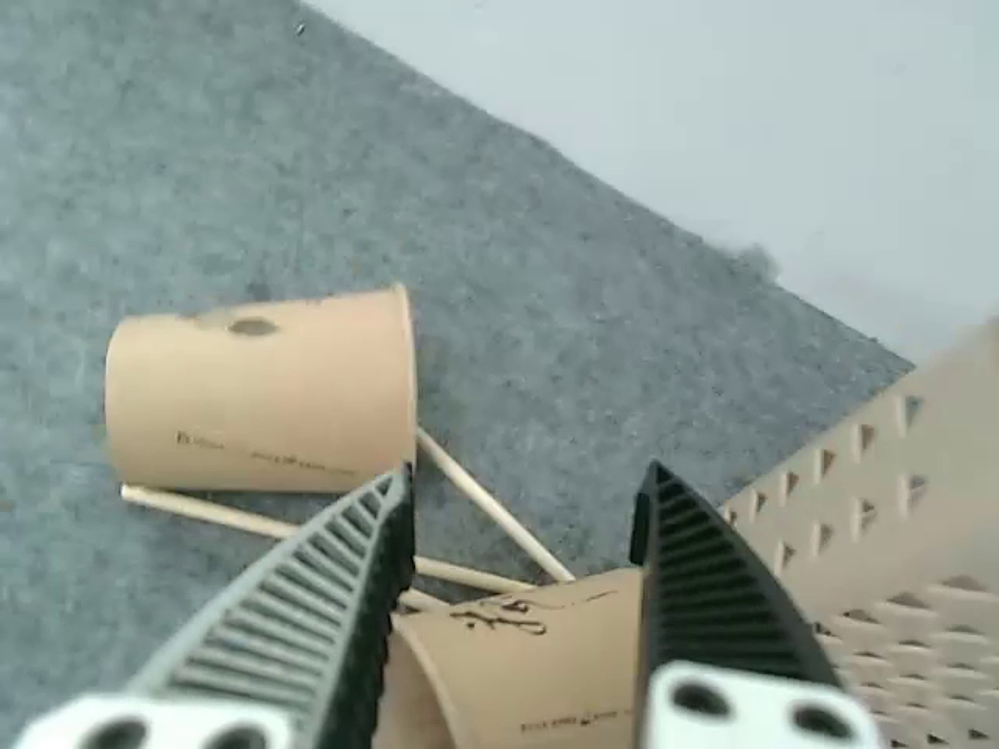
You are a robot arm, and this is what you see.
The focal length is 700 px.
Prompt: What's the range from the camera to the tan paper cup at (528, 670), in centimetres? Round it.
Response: The depth is 18 cm.

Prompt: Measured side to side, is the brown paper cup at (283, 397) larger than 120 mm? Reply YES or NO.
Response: NO

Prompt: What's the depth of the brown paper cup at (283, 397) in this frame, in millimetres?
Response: Depth: 208 mm.

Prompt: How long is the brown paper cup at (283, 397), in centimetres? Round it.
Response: It measures roughly 9 cm.

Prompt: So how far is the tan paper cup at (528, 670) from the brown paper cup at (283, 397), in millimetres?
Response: Somewhere around 103 mm.

